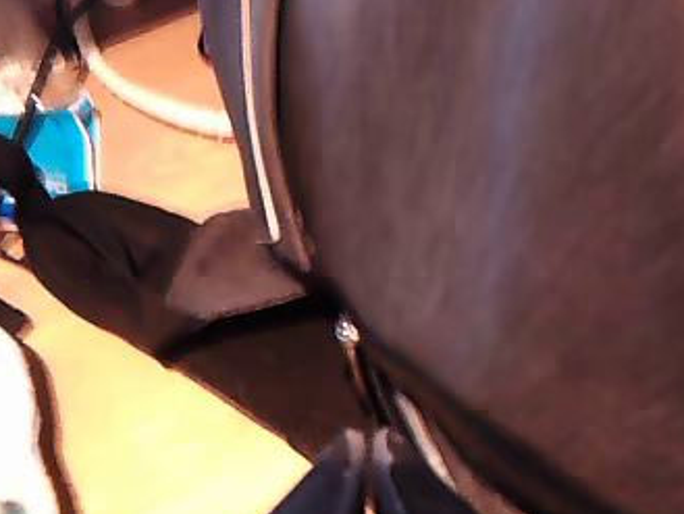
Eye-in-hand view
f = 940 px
Is the point at (181, 327) nearer to the camera than the point at (67, 57), or the other way round?

point at (181, 327)

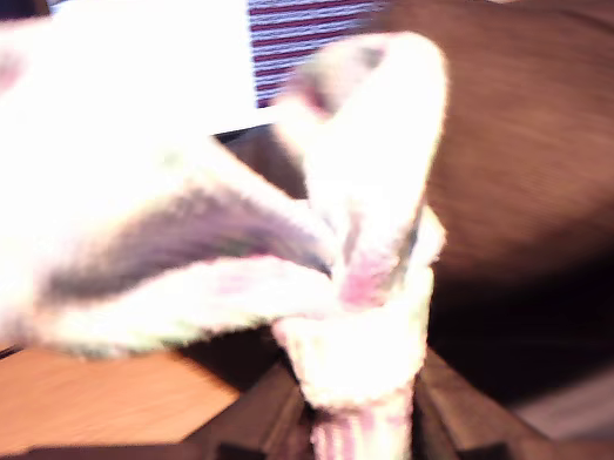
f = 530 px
Is the point at (5, 353) nearer to the camera than the point at (241, 132), or the other way round?

point at (5, 353)

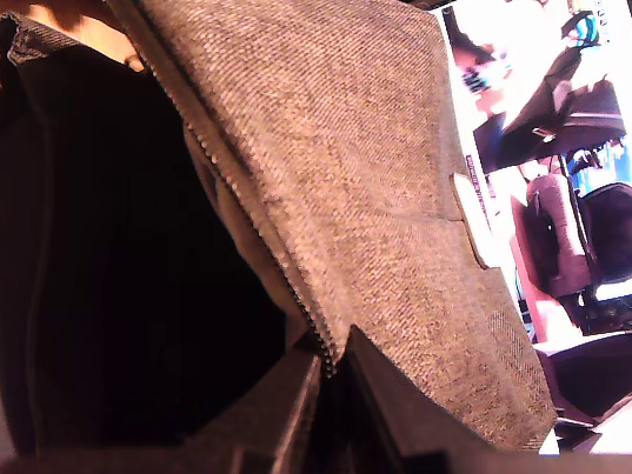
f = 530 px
Is the point at (100, 42) nearer to the camera than the point at (367, 455), or the other way round?

point at (367, 455)

